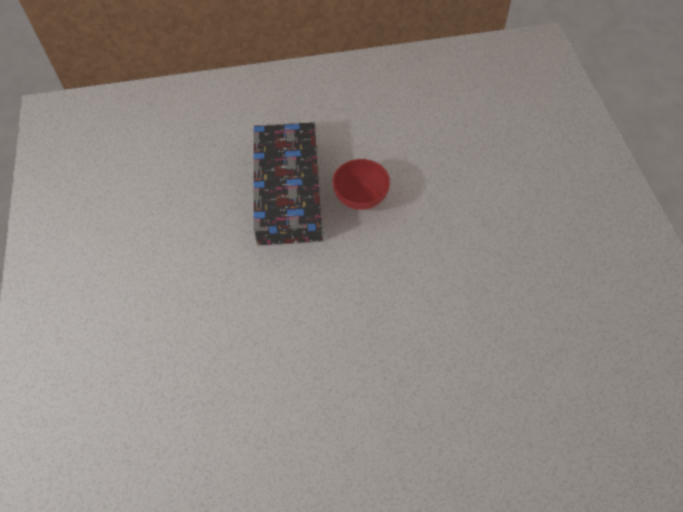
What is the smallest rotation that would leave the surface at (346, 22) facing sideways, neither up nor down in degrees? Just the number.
0
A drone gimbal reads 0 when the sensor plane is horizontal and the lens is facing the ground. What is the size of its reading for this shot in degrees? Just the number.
32
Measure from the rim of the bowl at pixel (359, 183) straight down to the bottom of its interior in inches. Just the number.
1.4
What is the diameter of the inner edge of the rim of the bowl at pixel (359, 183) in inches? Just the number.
3.1
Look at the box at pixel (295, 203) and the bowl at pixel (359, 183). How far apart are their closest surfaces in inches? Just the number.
0.8
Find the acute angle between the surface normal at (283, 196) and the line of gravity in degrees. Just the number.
0
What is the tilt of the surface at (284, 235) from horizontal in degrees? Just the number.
90
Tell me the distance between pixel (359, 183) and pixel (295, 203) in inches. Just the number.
4.7
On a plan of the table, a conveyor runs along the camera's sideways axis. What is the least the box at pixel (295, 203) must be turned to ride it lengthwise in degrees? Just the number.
86
